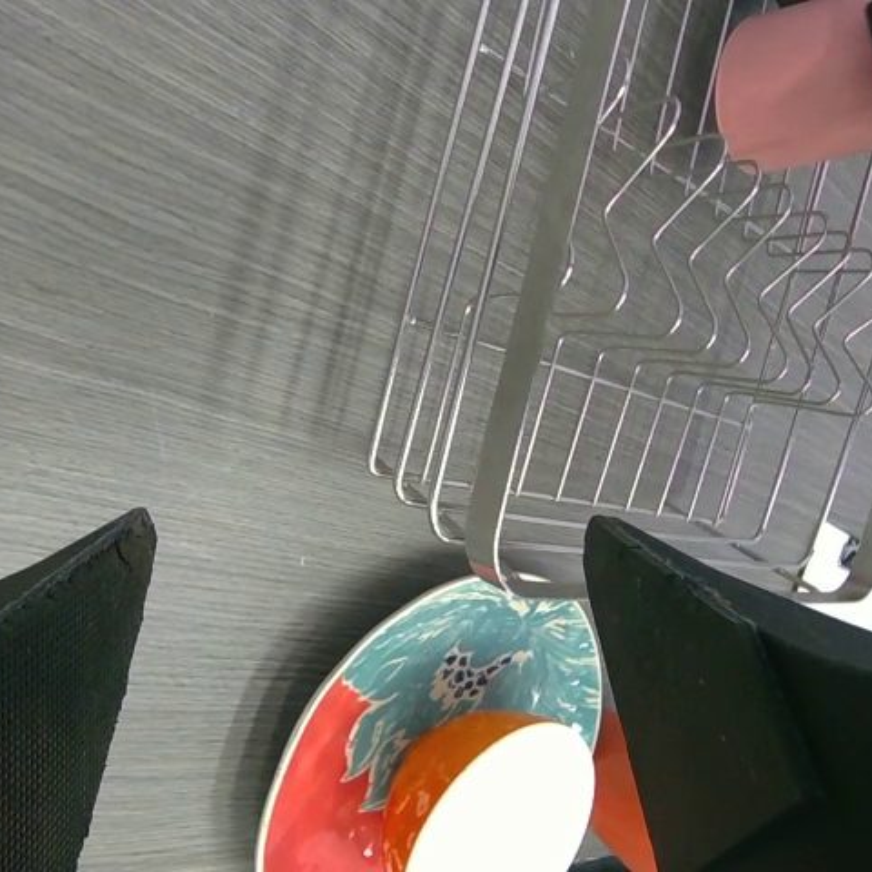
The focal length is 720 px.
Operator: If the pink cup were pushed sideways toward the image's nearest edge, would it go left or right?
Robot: right
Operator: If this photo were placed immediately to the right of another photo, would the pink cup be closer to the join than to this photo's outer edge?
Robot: no
